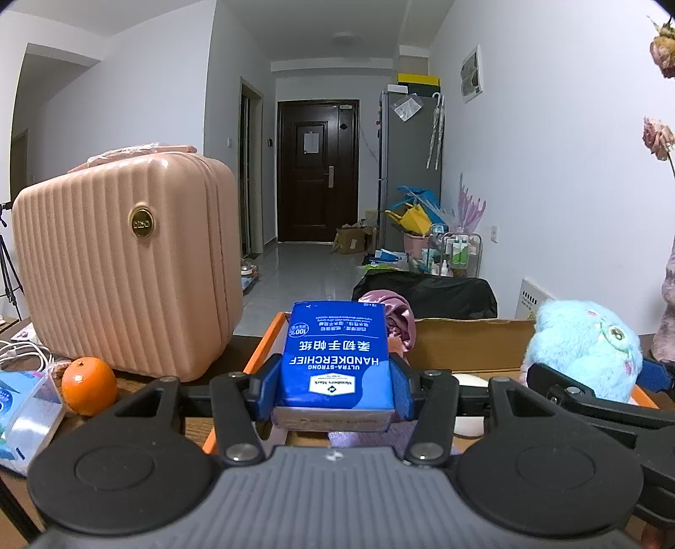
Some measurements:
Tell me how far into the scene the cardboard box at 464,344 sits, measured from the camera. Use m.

Estimated at 0.32 metres.

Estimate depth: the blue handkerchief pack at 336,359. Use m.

Roughly 0.14 metres from the viewpoint.

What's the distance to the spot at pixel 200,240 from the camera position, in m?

Around 0.27 metres.

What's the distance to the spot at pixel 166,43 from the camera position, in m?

The camera is 1.88 metres from the spot at pixel 166,43.

